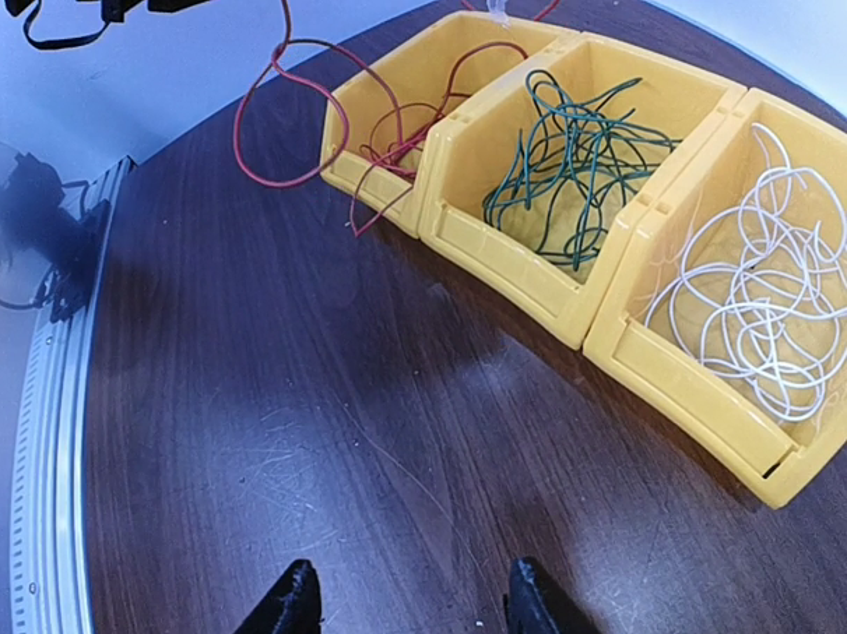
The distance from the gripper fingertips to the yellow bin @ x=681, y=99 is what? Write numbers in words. Twelve inches
